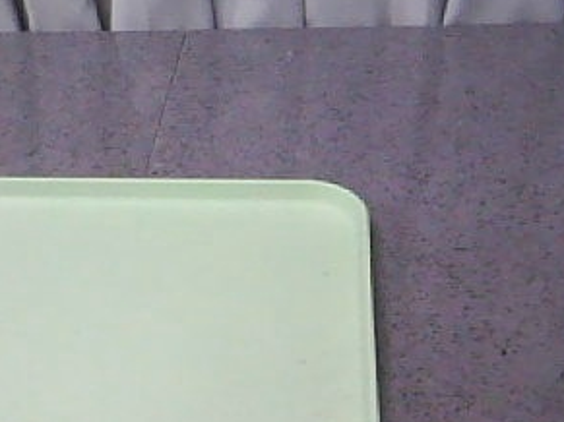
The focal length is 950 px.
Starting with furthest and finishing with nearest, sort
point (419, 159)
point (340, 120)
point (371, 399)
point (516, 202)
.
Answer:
point (340, 120) > point (419, 159) > point (516, 202) > point (371, 399)

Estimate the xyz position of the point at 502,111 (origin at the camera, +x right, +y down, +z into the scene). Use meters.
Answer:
(0.139, -0.062, 0.625)

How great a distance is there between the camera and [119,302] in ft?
1.50

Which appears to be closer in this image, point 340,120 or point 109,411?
point 109,411

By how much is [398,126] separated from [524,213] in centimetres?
11.5

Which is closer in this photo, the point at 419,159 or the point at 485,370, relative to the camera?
the point at 485,370

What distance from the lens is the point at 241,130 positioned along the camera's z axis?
61.3 centimetres

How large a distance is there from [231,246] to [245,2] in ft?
1.01

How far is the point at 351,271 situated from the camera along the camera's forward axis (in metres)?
0.48

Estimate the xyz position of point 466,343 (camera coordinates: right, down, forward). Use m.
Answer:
(0.084, 0.061, 0.440)

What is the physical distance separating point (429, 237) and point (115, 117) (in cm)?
23.8

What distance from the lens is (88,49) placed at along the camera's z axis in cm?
72.4

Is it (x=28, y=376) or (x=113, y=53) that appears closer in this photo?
(x=28, y=376)

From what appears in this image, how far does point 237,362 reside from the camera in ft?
1.39

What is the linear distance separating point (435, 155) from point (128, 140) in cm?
19.0

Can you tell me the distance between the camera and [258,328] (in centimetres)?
44.4

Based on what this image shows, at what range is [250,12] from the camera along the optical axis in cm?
75.2

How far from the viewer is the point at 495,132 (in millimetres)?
602

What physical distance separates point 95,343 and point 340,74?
31.6cm

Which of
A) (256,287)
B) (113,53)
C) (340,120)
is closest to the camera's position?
(256,287)

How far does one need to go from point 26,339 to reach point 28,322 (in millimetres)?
12

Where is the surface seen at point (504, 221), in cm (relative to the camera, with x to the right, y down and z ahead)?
(11.8, 0.6, 52.1)

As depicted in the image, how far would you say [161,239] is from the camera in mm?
503
